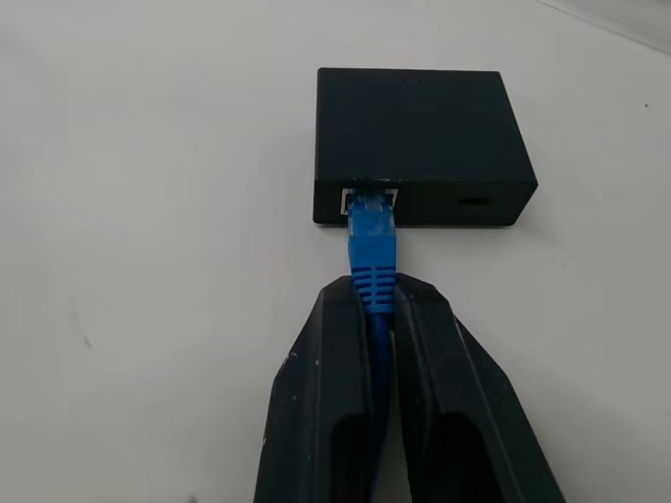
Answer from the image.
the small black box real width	53 millimetres
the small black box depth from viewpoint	103 millimetres
